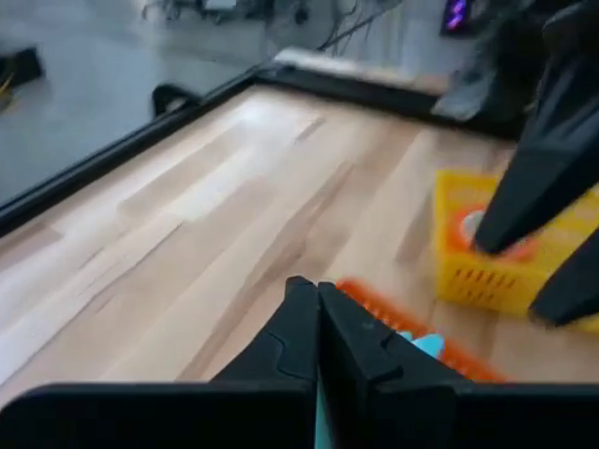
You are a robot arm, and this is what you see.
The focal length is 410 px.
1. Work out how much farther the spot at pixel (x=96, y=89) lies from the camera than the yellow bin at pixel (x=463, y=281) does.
Behind the yellow bin at pixel (x=463, y=281), at a greater camera distance, sits the spot at pixel (x=96, y=89), by 240 cm.
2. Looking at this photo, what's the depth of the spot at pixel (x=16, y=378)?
In camera coordinates, the spot at pixel (x=16, y=378) has a depth of 26 cm.
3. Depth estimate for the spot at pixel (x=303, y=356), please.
Along the camera's viewing axis, the spot at pixel (x=303, y=356) is 7 cm out.
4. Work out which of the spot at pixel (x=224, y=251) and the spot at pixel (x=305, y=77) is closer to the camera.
Comparing how far the spot at pixel (x=224, y=251) and the spot at pixel (x=305, y=77) are from the camera, the nearer is the spot at pixel (x=224, y=251).
